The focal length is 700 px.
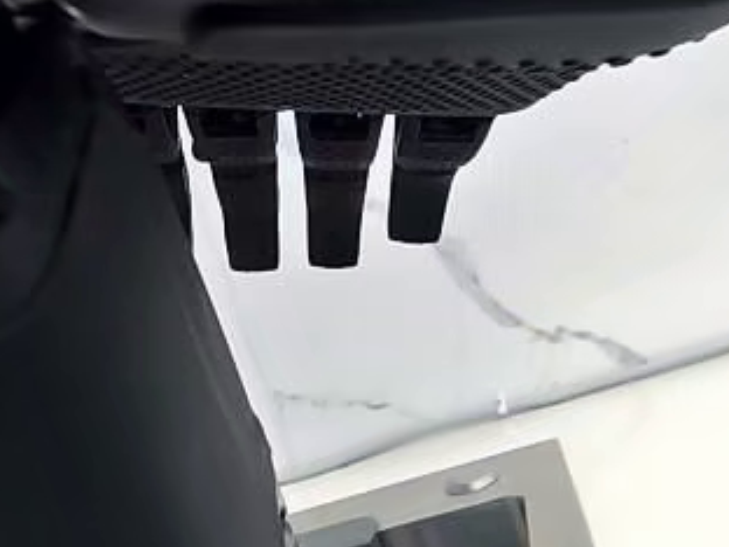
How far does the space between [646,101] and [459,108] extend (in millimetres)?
400

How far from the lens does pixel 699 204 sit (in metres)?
0.449

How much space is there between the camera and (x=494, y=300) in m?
0.488

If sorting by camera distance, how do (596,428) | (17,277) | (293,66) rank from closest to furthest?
1. (17,277)
2. (293,66)
3. (596,428)

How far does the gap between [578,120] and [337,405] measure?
10.30 inches

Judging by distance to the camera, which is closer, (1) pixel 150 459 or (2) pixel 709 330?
(1) pixel 150 459

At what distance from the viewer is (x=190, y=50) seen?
6.3 centimetres

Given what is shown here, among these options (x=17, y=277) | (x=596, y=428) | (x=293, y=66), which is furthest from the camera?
(x=596, y=428)

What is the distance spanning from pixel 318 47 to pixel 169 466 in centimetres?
4.0

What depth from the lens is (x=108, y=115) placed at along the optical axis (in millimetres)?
59

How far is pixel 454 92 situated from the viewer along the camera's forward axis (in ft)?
0.281

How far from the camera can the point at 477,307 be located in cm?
49.2

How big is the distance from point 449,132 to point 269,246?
0.059 meters

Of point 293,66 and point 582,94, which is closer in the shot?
point 293,66

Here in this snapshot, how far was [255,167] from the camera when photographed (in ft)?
0.458

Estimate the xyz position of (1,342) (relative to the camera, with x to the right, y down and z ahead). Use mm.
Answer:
(-26, 5, 50)

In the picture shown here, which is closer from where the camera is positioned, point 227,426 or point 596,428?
point 227,426

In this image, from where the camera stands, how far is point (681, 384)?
43.3 cm

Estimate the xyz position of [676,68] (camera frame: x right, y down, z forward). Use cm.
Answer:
(19.3, -12.8, 44.0)

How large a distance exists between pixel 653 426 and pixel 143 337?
0.378 m

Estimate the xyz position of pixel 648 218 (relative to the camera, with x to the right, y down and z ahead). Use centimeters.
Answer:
(17.9, -3.6, 45.7)

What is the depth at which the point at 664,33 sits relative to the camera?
0.226 ft

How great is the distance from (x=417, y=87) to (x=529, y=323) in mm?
417
